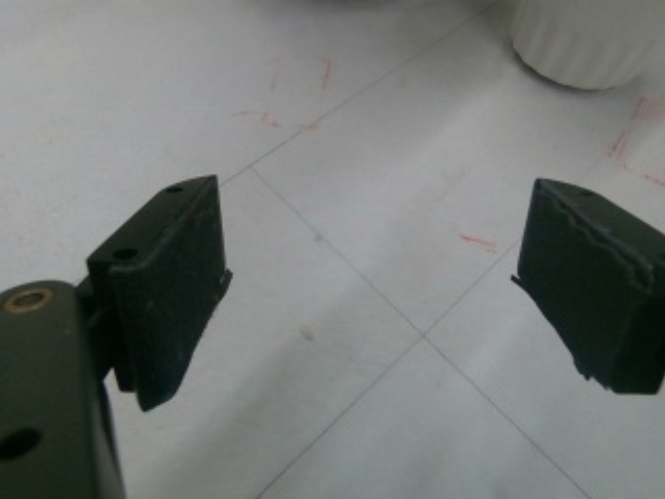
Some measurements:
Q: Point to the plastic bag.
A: I can't answer that: there isn't a plastic bag in the photo.
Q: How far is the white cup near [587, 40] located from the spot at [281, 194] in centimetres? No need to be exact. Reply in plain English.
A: 13 centimetres or so.
